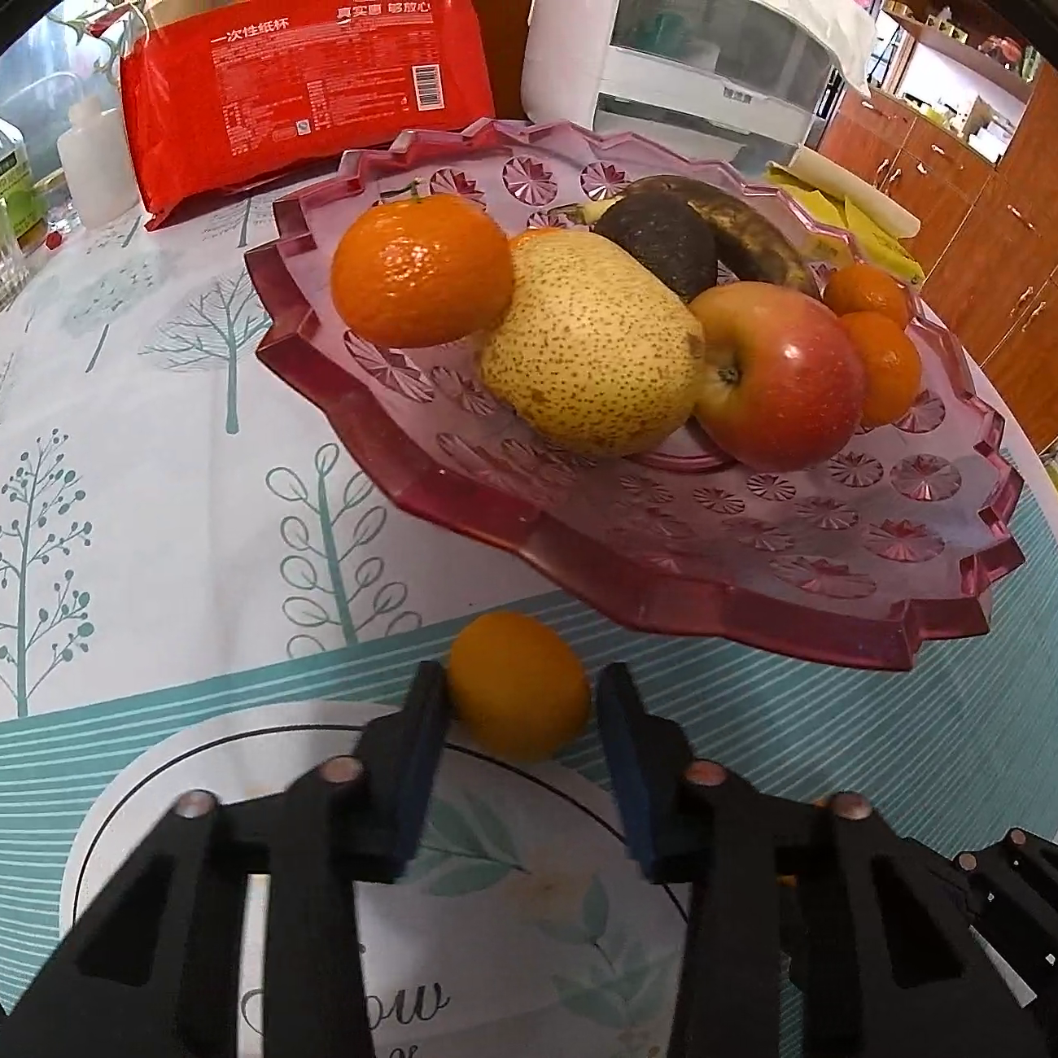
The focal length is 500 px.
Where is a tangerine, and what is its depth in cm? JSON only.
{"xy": [520, 692], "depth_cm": 10.7}
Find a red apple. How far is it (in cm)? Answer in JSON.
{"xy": [783, 395], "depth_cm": 12.8}
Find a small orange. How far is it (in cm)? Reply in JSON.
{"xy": [421, 269], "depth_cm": 9.6}
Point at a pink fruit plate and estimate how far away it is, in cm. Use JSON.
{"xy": [873, 553], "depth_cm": 11.2}
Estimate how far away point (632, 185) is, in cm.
19.1
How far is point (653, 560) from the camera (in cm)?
8.0
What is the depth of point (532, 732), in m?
0.107
